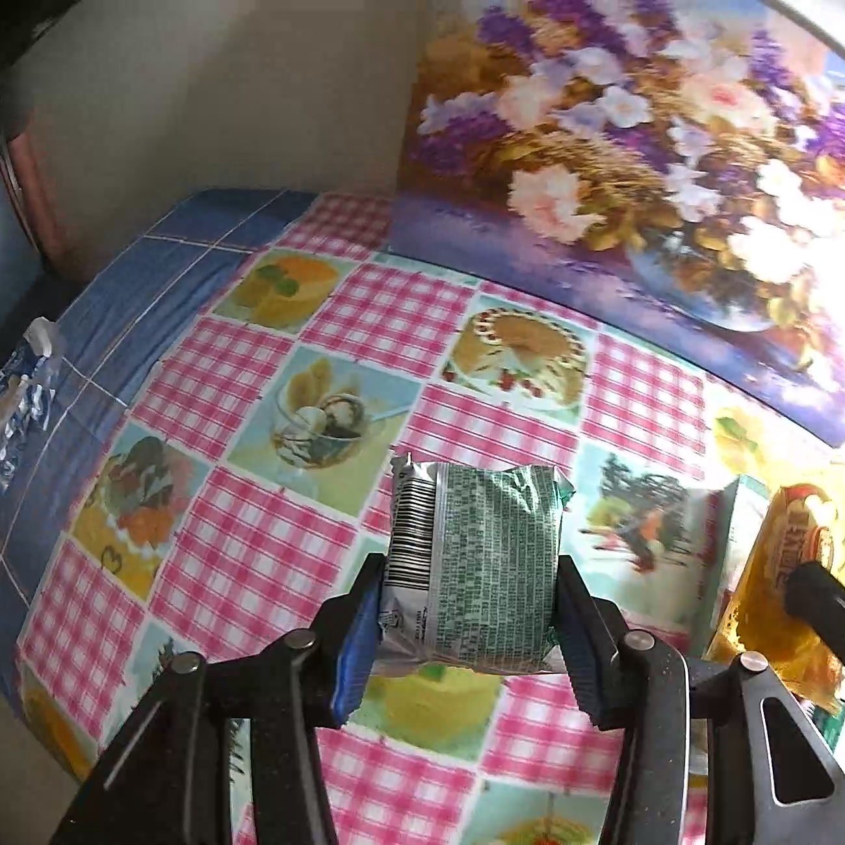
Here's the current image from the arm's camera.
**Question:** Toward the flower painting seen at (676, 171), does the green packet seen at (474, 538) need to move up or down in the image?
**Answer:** up

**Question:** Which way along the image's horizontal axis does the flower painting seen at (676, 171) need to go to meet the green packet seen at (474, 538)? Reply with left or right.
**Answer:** left

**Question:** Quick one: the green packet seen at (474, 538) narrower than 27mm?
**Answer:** no

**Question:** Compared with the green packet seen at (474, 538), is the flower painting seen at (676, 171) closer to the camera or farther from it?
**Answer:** farther

